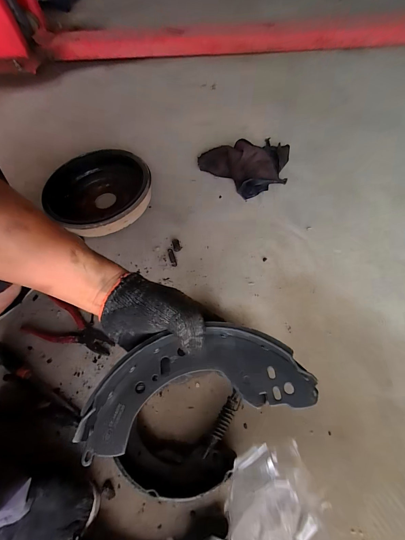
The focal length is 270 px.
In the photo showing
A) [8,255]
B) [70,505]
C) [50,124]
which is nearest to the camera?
[8,255]

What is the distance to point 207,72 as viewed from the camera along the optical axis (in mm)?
976

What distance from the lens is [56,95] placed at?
0.99 metres

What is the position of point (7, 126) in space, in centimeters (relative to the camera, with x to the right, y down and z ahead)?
(-72.4, -53.3, 98.8)

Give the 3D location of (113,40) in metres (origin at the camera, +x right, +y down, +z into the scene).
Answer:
(-0.382, -0.989, 1.123)

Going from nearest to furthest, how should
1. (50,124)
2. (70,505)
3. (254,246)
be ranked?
(70,505) < (254,246) < (50,124)

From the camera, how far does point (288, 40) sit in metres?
1.05

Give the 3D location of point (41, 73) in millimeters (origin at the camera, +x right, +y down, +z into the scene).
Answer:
(-677, -827, 1104)

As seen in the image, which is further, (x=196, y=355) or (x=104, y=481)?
(x=104, y=481)

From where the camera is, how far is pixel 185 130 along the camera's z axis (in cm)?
88.5

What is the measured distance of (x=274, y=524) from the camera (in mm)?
275

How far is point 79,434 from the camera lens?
24.0cm

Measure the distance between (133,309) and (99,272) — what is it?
0.199 ft

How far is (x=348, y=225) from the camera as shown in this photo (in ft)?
2.00

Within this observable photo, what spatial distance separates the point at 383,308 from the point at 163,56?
1.27 m

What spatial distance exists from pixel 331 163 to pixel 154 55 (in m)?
0.96

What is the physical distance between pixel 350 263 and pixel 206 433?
43.1cm

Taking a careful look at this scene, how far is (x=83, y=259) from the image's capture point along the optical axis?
0.936 ft

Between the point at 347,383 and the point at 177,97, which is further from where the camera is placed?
the point at 177,97

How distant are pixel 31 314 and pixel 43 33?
4.241 ft

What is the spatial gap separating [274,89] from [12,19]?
3.955ft

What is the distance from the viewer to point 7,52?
1.26 meters

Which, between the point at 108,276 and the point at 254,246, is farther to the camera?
the point at 254,246
